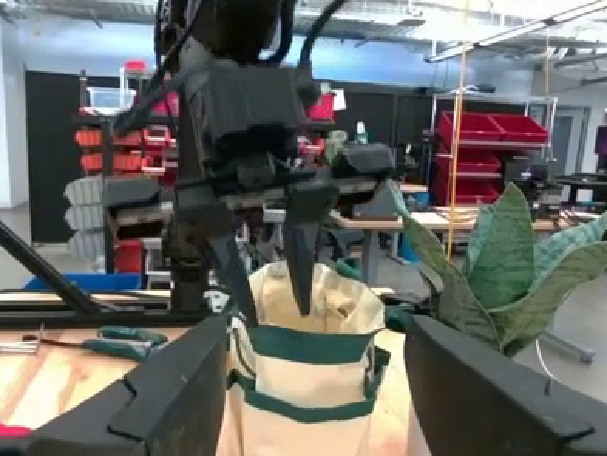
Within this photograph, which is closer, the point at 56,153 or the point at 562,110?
the point at 56,153

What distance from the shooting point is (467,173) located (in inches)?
193.71

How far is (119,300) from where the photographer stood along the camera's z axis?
73.7 centimetres

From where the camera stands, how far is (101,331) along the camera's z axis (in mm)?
643

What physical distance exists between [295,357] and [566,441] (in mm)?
261

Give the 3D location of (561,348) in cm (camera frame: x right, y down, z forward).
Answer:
(147.5, 69.6, 296.6)

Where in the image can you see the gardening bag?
(306, 385)

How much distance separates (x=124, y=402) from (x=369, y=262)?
2.813m

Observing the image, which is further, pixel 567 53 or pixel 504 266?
pixel 567 53

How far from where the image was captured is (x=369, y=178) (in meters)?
0.330

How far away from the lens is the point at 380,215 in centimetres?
245.2

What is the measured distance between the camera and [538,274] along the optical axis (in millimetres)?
394

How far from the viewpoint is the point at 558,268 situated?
333mm

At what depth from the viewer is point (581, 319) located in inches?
139.14

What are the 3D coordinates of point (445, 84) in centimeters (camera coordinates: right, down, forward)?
(152.9, -155.8, 566.2)

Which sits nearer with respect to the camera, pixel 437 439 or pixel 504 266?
pixel 437 439

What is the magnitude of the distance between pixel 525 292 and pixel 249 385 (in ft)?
0.726

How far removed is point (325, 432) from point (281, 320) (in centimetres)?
7.8
